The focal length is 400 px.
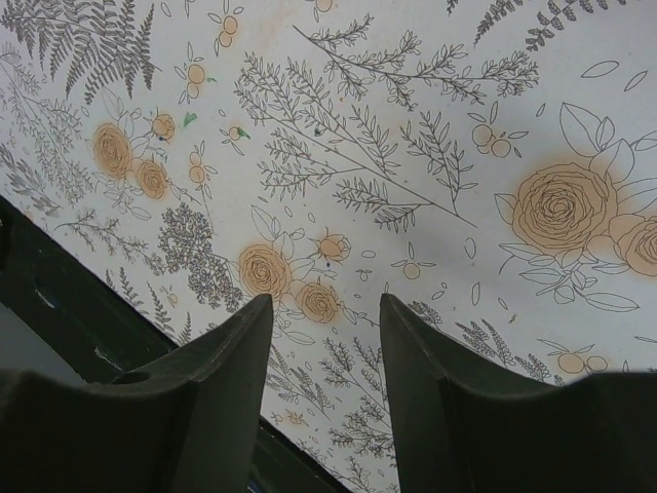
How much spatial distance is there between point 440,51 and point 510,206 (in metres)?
0.08

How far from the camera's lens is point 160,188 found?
282 mm

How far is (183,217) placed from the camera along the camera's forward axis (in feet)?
0.92

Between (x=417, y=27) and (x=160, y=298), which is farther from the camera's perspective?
(x=160, y=298)

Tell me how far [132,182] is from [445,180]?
22.1 cm

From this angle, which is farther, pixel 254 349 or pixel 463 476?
pixel 254 349

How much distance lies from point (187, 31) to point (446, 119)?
162 millimetres

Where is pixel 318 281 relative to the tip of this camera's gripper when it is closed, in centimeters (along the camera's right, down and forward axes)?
(-0.5, 0.0, 9.8)

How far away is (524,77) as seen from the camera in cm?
17.2

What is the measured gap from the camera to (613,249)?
176mm

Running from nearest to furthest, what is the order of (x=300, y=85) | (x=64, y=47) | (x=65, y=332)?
(x=300, y=85)
(x=64, y=47)
(x=65, y=332)

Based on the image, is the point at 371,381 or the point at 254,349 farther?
the point at 371,381

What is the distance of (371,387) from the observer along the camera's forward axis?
253 millimetres

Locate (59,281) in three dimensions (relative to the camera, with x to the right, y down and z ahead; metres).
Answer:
(-0.251, 0.029, 0.371)

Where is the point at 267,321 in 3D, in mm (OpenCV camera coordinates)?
(-21, 24, 138)

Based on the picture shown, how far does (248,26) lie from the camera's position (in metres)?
0.22

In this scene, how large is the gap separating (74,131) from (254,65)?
17.2 cm

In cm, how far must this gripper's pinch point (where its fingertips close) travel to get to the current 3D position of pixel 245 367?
5.2

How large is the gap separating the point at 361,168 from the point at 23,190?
0.32 meters

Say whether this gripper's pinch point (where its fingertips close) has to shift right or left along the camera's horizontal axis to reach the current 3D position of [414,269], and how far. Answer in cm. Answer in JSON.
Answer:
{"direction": "right", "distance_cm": 4.8}

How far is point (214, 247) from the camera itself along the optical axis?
0.28 meters

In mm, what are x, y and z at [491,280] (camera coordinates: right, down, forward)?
(82, 15, 203)

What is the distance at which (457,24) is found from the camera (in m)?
0.18

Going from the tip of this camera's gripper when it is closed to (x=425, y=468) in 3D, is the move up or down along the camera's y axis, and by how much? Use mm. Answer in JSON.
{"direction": "down", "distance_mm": 24}

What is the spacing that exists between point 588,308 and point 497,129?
0.307 feet

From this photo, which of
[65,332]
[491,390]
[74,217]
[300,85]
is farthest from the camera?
[65,332]

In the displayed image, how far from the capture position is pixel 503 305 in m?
0.20
